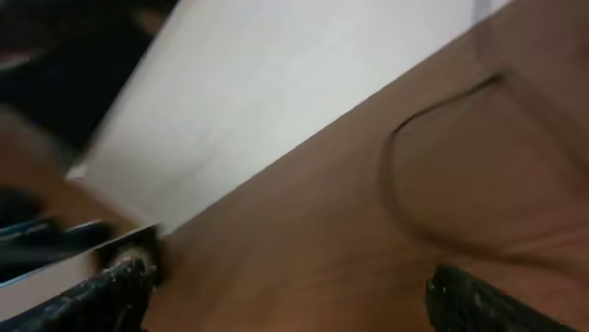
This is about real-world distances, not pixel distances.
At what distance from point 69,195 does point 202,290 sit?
71.3 cm

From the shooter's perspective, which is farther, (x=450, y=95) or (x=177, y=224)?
(x=177, y=224)

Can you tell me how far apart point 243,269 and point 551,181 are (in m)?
0.420

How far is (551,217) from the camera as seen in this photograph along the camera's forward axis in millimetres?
221

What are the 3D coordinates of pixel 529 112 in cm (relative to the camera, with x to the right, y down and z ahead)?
(24.1, -5.4, 30.0)

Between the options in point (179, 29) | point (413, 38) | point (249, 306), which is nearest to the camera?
point (249, 306)

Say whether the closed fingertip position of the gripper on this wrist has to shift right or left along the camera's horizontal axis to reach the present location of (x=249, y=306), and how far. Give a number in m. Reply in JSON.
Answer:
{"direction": "left", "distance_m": 0.058}

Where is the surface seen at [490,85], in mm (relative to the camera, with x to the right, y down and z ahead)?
(248, -100, 369)

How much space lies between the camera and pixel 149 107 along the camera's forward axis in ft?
2.405

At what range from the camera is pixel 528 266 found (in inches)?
8.28

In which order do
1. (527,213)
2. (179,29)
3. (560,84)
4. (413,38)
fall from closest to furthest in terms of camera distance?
(527,213)
(560,84)
(413,38)
(179,29)

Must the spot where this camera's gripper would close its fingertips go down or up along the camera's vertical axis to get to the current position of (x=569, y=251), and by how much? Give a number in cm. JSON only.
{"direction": "down", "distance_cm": 2.3}

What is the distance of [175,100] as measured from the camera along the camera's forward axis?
707 mm

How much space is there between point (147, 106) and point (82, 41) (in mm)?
188

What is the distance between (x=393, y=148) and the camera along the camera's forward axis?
0.428m

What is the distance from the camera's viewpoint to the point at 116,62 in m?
0.679

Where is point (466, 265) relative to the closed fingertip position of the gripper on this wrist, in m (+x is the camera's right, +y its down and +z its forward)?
(0.142, 0.046, 0.147)

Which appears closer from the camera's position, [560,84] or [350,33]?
[560,84]

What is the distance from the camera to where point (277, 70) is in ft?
2.008

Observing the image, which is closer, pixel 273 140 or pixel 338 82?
pixel 338 82

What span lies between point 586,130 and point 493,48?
22.2cm

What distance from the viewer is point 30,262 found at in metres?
0.246

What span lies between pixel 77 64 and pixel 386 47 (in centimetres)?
69.4

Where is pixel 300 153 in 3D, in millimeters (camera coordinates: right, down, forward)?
(19, -26, 671)

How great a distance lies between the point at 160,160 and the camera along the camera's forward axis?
0.839 m

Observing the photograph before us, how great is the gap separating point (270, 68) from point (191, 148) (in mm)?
320

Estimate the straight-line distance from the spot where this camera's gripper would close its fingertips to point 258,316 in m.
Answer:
0.333
